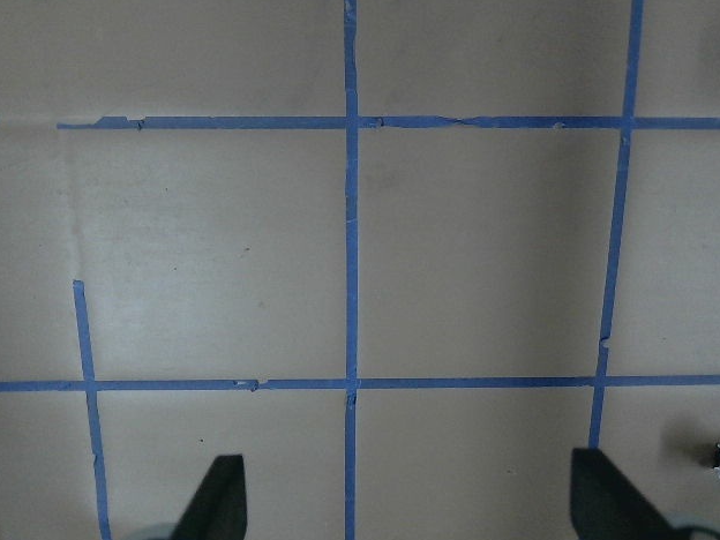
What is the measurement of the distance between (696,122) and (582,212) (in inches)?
4.81

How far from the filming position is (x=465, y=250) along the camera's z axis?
0.485 meters

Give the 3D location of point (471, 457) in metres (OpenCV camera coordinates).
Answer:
(0.110, 0.186, 0.530)

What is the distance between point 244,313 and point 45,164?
213 millimetres

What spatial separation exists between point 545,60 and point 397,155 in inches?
5.75

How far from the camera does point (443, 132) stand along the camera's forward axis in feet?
1.518

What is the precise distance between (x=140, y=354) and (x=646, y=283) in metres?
0.475

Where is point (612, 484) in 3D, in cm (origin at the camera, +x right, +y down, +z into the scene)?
(5.8, 5.0, 12.3)

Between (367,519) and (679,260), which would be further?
(367,519)

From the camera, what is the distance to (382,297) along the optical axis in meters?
0.494

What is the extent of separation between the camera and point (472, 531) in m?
0.549

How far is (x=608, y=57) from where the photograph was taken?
0.450 meters

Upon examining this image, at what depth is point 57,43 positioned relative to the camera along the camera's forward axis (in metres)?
0.444

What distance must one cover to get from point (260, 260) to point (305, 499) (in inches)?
9.73

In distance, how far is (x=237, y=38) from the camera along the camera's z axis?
17.51 inches

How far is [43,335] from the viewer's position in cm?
49.9

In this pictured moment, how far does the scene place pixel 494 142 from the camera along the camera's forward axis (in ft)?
1.525

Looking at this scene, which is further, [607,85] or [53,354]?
[53,354]

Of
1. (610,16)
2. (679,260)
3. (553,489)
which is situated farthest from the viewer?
(553,489)

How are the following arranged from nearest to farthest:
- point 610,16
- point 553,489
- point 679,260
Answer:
point 610,16 → point 679,260 → point 553,489

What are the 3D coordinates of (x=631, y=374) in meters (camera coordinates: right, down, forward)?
(0.261, 0.100, 0.512)

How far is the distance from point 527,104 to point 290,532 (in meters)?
0.471

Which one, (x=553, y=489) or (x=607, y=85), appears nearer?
(x=607, y=85)
